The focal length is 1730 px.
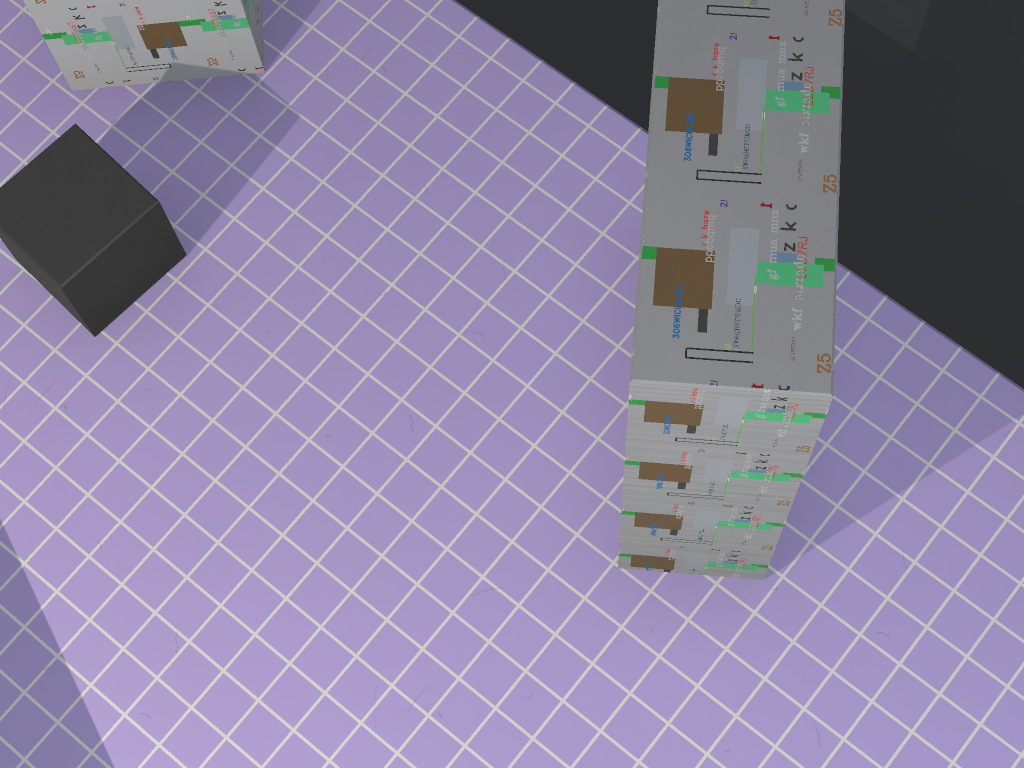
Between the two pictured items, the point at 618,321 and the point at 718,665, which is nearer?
the point at 718,665

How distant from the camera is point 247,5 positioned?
2.441 ft

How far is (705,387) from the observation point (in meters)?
0.495

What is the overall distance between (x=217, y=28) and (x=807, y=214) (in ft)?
1.086

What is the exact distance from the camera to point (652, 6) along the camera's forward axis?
3.339ft

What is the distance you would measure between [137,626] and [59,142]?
0.656ft

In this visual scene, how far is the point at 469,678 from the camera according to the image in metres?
0.679

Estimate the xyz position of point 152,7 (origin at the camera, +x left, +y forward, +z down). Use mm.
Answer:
(150, 725, -157)

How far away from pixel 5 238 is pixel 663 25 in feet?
1.029

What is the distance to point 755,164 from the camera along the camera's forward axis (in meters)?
0.518

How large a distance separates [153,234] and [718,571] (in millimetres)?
268

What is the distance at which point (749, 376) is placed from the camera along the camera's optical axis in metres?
0.495

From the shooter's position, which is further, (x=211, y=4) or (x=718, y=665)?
(x=211, y=4)

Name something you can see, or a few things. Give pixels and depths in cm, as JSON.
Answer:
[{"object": "box", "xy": [733, 281], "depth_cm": 50.5}]

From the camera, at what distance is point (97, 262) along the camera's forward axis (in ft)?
2.284

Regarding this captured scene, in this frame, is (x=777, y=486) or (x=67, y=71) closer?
(x=777, y=486)

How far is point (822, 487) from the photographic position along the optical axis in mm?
701

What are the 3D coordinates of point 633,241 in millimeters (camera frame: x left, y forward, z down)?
(-52, 743, -61)
